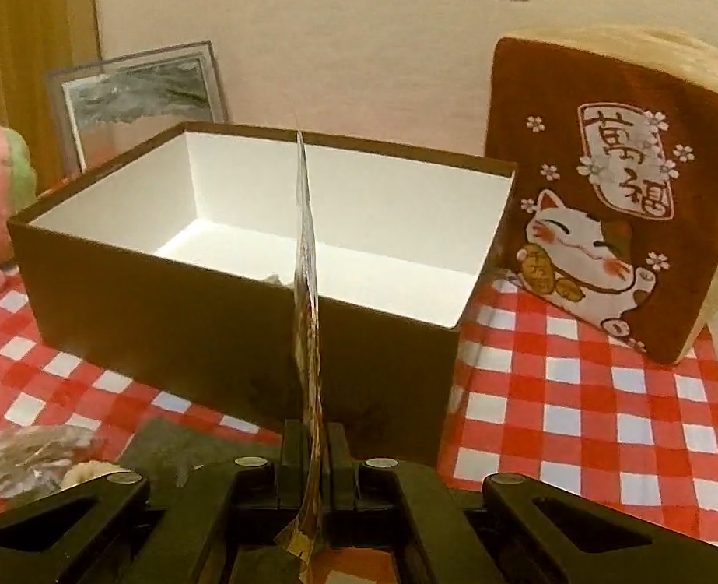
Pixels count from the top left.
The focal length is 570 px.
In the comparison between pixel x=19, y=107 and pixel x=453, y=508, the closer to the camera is pixel x=453, y=508.
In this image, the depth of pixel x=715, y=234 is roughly 14 inches.
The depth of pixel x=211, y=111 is 28 inches.
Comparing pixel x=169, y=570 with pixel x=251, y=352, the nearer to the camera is pixel x=169, y=570.
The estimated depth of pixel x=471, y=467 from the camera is 14 inches.
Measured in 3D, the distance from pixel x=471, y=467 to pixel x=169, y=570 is 13 inches.
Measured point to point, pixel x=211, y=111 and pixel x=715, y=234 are 23 inches apart.
